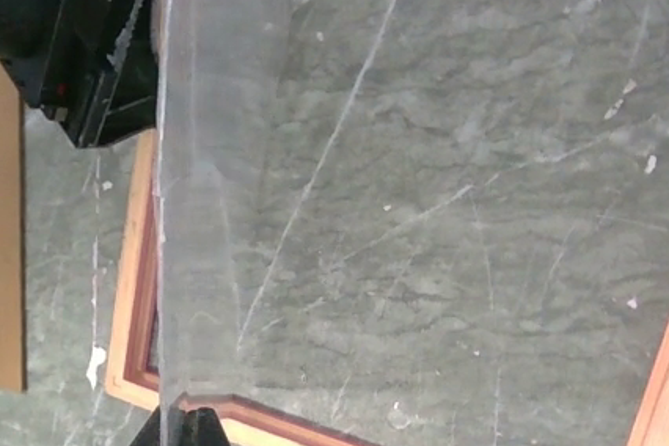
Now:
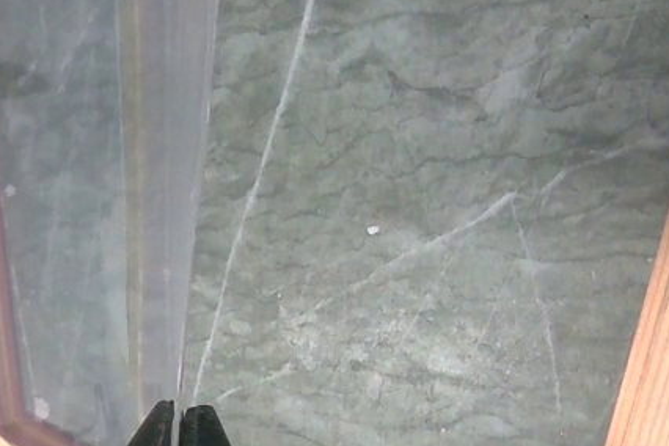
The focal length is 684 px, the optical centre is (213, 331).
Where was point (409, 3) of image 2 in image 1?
[418, 83]
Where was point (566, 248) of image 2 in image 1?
[497, 215]
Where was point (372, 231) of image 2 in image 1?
[387, 208]
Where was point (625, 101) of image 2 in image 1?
[528, 138]
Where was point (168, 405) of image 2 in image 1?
on the gripper
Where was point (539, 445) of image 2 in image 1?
[480, 331]
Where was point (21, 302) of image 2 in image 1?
[97, 270]
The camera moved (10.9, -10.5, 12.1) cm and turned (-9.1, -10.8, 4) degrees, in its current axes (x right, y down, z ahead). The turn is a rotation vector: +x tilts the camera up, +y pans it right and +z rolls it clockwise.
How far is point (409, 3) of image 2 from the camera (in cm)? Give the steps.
In image 1: (418, 83)
Lens distortion: small
Corrected for the turn = (418, 83) rotated by (9.1, 10.8, -4) degrees = (567, -97)
Shift in x = 567 - 409 = 158 px
Pixels from centre = 567 - 213 = 354 px
Depth = (focal length × move right - pixels from centre × move ahead) / shift = (684 × 10.9 - 354 × 12.1) / 158 = (7455.6 - 4283.4) / 158 = 3172.2 / 158 = 20.1 cm
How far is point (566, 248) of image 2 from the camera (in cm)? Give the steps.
In image 1: (497, 215)
Lens distortion: small
Corrected for the turn = (497, 215) rotated by (9.1, 10.8, -4) degrees = (667, 52)
Shift in y = 52 - 248 = -196 px
Pixels from centre = 52 - 331 = -279 px
Depth = (focal length × move down - pixels from centre × move ahead) / shift = (684 × (-10.5) - (-279) × 12.1) / (-196) = (-7182 - (-3375.9)) / (-196) = -3806.1 / (-196) = 19.4 cm
